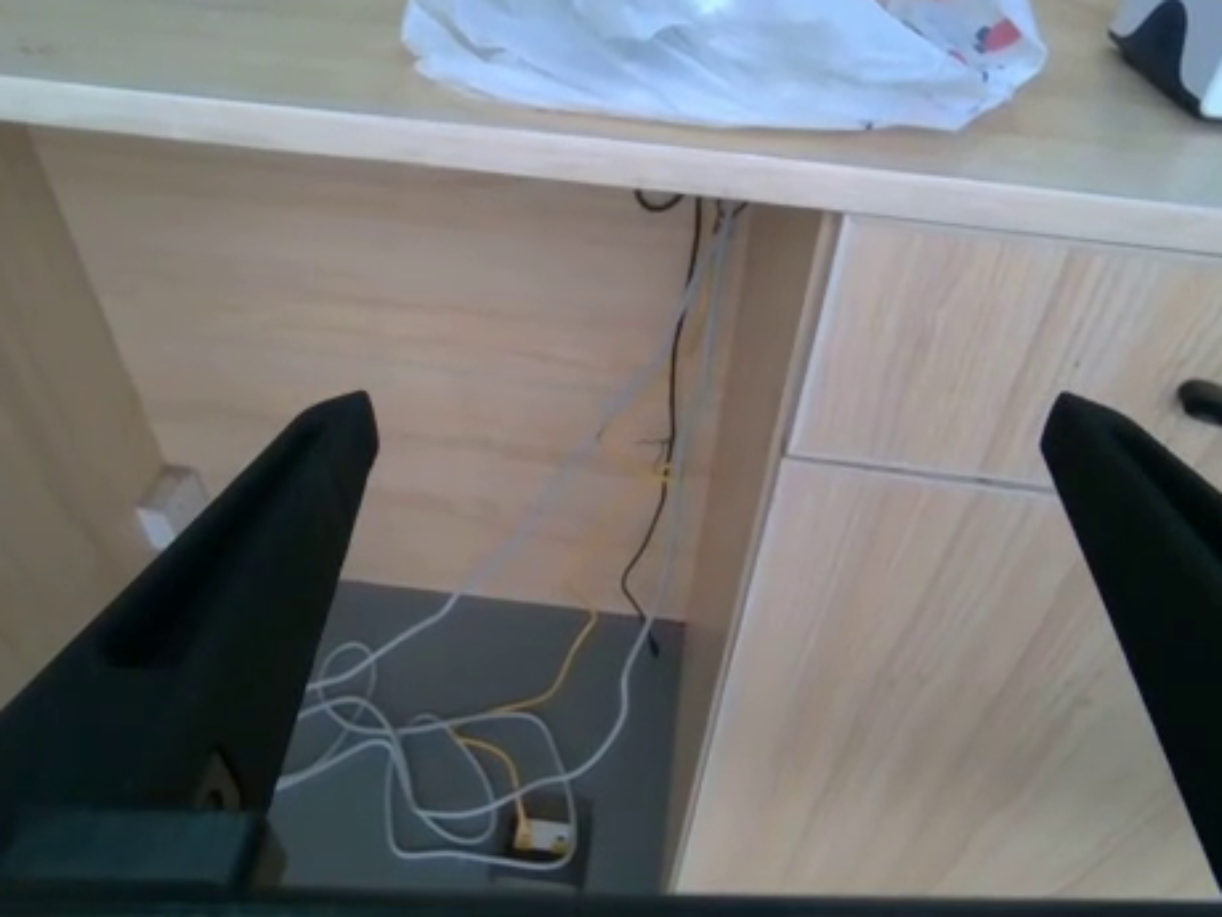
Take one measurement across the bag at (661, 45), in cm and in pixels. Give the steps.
Physical size: about 26.2 cm
Edges: (405, 45), (1045, 45)
Size in the image = 1045 - 405 = 640 px
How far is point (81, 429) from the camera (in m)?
1.005
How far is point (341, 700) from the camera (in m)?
1.174
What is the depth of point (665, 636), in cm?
124.3
